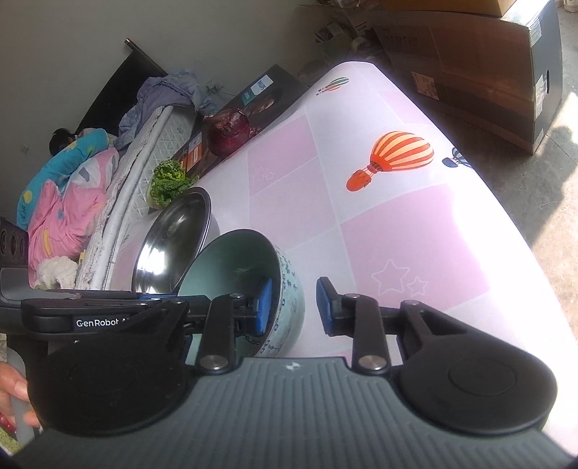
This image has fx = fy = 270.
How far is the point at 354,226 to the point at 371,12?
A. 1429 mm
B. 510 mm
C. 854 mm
C

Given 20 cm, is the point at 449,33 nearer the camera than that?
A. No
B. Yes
A

